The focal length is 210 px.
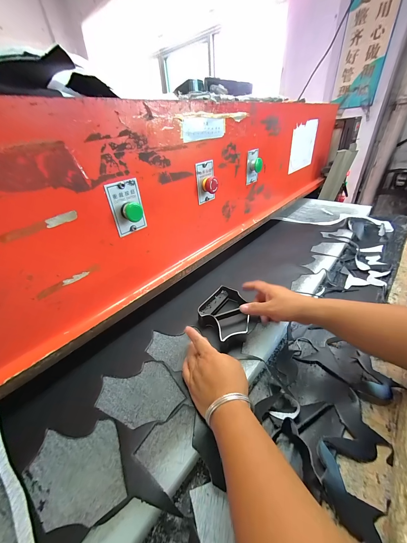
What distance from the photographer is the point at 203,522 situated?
9.70 inches

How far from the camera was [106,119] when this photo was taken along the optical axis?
1.016ft

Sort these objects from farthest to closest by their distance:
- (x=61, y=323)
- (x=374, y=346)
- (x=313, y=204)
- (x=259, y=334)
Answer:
(x=313, y=204) > (x=259, y=334) > (x=61, y=323) > (x=374, y=346)

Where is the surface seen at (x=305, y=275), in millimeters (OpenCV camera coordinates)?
(276, 10, 581)

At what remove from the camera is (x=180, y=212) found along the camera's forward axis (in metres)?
0.484

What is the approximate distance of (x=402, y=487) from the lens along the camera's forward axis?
240 millimetres

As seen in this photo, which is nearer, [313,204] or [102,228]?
[102,228]

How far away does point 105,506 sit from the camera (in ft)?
0.803

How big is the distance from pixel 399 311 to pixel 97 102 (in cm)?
52.0

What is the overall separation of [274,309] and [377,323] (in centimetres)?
14.5

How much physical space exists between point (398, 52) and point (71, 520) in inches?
99.96

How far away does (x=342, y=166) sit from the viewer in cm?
107.4

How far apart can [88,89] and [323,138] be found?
1.047 meters

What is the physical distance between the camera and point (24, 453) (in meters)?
0.287

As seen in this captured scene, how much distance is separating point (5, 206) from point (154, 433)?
354mm

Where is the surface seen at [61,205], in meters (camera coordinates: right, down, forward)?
(-0.202, -0.094, 0.307)

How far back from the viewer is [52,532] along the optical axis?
0.230 m

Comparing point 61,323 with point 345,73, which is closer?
point 61,323

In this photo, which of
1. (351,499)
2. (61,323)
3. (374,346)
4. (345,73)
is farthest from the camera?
(345,73)

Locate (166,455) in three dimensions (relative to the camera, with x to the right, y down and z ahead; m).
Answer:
(-0.049, 0.240, 0.280)

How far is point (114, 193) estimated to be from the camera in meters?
0.357

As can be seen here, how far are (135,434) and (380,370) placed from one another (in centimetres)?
41.2

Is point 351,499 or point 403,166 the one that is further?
point 403,166
